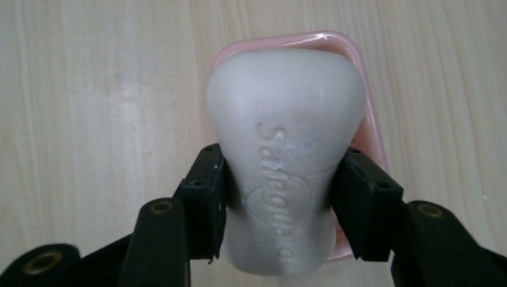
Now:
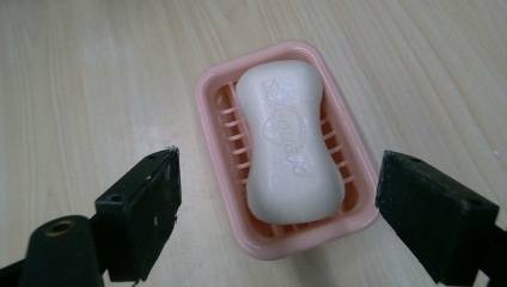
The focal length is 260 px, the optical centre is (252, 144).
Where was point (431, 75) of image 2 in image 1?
[453, 107]
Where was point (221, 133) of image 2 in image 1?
hidden
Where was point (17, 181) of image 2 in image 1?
out of view
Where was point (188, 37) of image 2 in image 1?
out of view
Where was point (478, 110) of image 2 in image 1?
[484, 153]
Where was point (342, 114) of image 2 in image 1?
[369, 134]
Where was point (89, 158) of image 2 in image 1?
[62, 107]
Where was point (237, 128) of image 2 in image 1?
hidden
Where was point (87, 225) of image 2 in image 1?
on the gripper
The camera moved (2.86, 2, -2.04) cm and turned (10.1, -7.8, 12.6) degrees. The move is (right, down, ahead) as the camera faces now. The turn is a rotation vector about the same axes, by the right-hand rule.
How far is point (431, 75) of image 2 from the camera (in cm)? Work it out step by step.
Same point in image 1: (453, 107)
Lens distortion: small
Without the rotation = (453, 107) rotated by (-10.1, 7.8, -12.6) degrees = (500, 100)
Parallax in x = 500 - 431 = 69 px
Pixels from centre = 500 - 252 = 248 px
Depth = (focal length * move right - pixels from centre * move ahead) / parallax = (260 * 2.86 - 248 * (-2.04)) / 69 = (743.6 - (-505.92)) / 69 = 1249.52 / 69 = 18.1 cm
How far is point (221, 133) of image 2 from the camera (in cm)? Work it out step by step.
Same point in image 1: hidden, so can't triangulate
Depth ≈ 15.5 cm
